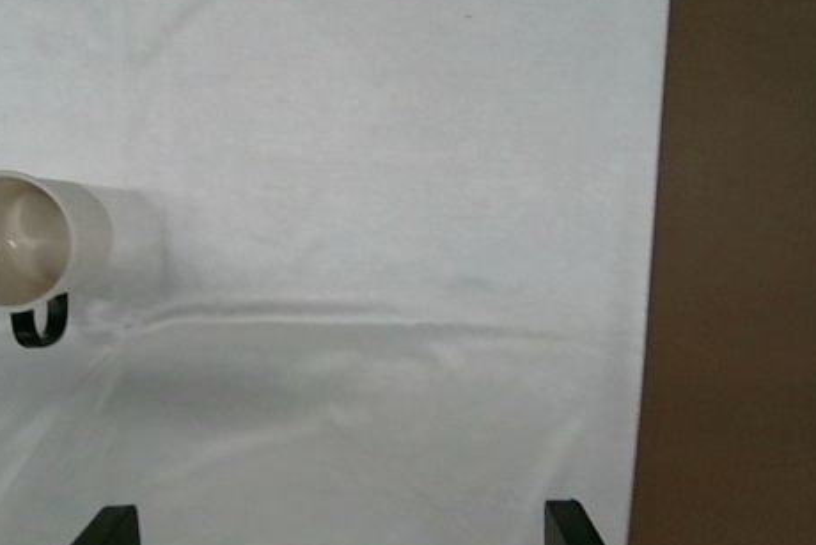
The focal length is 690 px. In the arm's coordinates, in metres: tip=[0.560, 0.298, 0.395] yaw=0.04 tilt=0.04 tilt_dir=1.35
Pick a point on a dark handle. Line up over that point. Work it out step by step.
Dark handle: at (29, 338)
Going straight down, the gripper lands at: (368, 298)
Gap right in the picture ≈ -0.243 m
Gap up in the picture ≈ -0.016 m
Picture right, in the arm's axes = (cos(yaw), sin(yaw)) = (cos(0.04), sin(0.04)) = (0.999, 0.040)
Picture up, in the arm's axes = (-sin(yaw), cos(yaw)) = (-0.040, 0.999)
Move = gap right × picture right + gap up × picture up = -0.243 × (0.999, 0.040) + (-0.016) × (-0.040, 0.999) = (-0.242, -0.026) m
Target = tip + move = (0.560, 0.298) + (-0.242, -0.026) = (0.318, 0.272) m
Distance to move = √((-0.242)² + (-0.026)²) = 0.243 m
Already lined up (within 0.02 m)? 0.243 ≥ 0.02, so no
